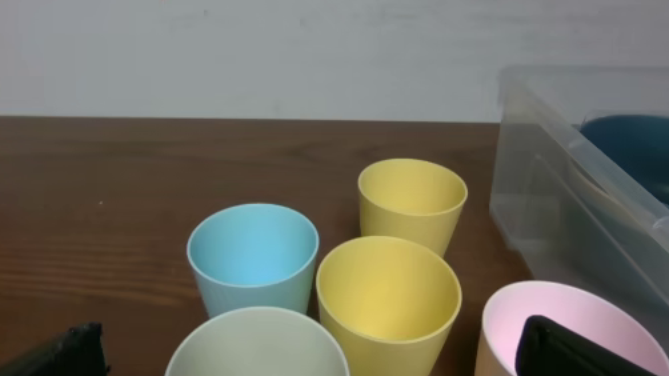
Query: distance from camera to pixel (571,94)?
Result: 390 millimeters
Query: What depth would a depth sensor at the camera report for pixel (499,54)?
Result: 566 millimeters
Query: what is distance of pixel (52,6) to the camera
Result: 514 millimeters
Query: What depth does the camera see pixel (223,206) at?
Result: 426 millimeters
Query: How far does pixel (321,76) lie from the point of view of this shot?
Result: 574 millimeters
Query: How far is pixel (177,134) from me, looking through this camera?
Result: 555 millimeters
